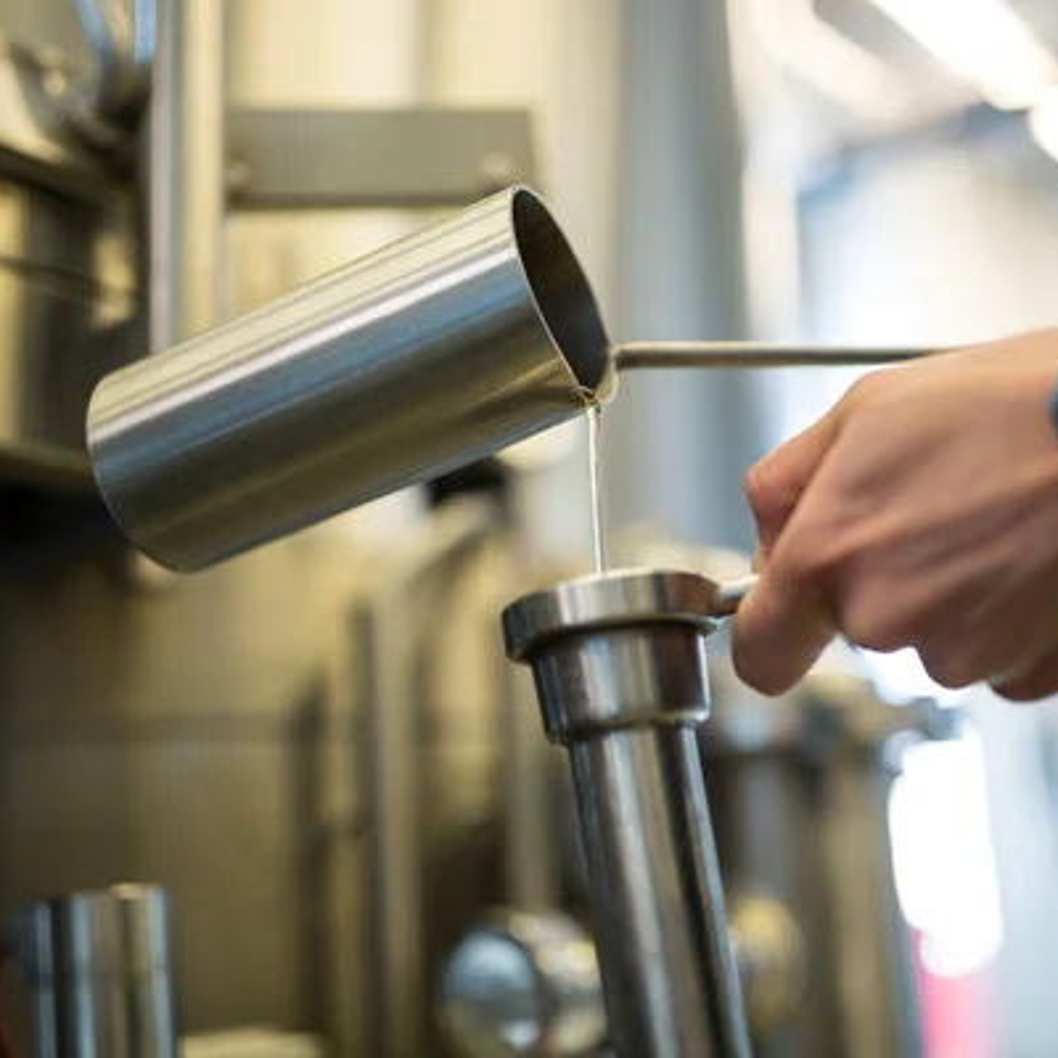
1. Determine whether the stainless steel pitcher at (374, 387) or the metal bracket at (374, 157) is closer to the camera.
stainless steel pitcher
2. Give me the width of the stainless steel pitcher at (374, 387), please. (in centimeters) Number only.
6.4
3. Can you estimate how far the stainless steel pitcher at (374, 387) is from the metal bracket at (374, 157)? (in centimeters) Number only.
28.9
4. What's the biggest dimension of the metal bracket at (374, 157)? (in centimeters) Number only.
12.3
